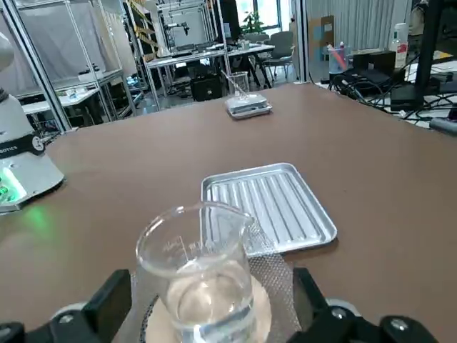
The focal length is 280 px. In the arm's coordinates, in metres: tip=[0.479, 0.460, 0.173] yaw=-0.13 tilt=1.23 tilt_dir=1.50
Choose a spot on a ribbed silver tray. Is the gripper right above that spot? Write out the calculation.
Ribbed silver tray: pixel (273, 193)
Where the gripper would land: (223, 305)
Error right in the image ≈ 0.064 m
Error up in the image ≈ 0.327 m
Image right, in the arm's axes = (cos(yaw), sin(yaw)) = (cos(-0.13), sin(-0.13)) = (0.992, -0.130)
Image up, in the arm's axes = (-sin(yaw), cos(yaw)) = (0.130, 0.992)
Move = error right × image right + error up × image up = 0.064 × (0.992, -0.130) + 0.327 × (0.130, 0.992) = (0.106, 0.316) m
Goal = tip + move = (0.479, 0.460) + (0.106, 0.316) = (0.585, 0.776) m
Length of the move = √(0.106² + 0.316²) = 0.333 m
Lined up (within 0.02 m)? 0.333 ≥ 0.02, so no
